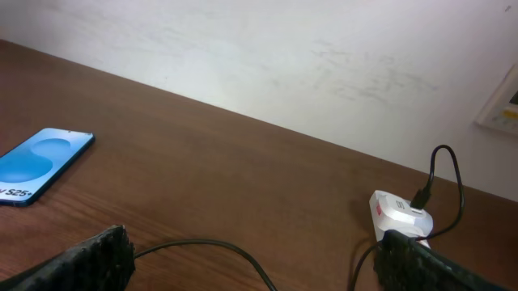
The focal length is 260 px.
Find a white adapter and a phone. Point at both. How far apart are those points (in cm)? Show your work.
White adapter: at (403, 218), depth ≈ 33.4 cm
Phone: at (35, 162), depth ≈ 33.1 cm
Offset across the image ≈ 47.5 cm
Depth offset = 33.4 - 33.1 = 0.3 cm
Straight-line distance = √(offset across the image² + depth offset²) = √(47.5² + 0.3²) = 47.5 cm
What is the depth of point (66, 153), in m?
0.360
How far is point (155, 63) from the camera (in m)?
0.646
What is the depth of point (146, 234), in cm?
28.9
